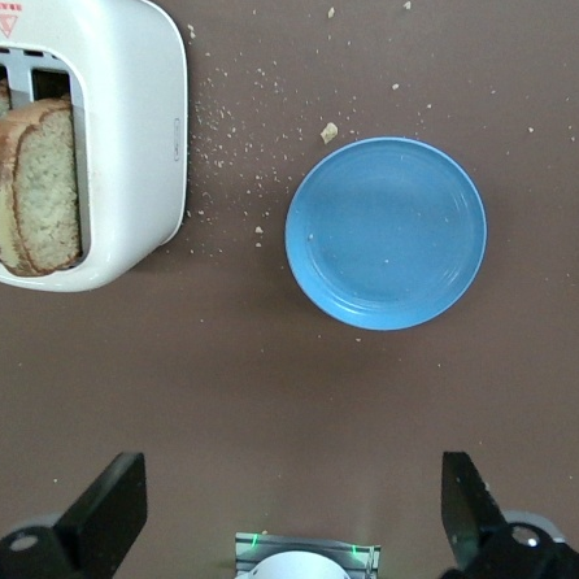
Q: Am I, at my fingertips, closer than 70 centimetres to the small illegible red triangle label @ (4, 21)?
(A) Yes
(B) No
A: A
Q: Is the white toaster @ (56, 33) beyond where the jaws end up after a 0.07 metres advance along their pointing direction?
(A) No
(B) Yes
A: B
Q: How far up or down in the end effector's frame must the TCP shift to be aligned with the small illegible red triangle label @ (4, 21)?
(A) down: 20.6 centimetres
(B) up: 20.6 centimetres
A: B
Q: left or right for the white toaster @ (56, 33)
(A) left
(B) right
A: A
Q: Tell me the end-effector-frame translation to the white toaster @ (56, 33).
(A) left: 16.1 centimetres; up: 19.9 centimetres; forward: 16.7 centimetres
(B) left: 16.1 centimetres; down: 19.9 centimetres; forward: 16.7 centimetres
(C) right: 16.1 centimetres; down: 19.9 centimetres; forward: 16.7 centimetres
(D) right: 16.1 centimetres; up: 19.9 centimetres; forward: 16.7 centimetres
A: A
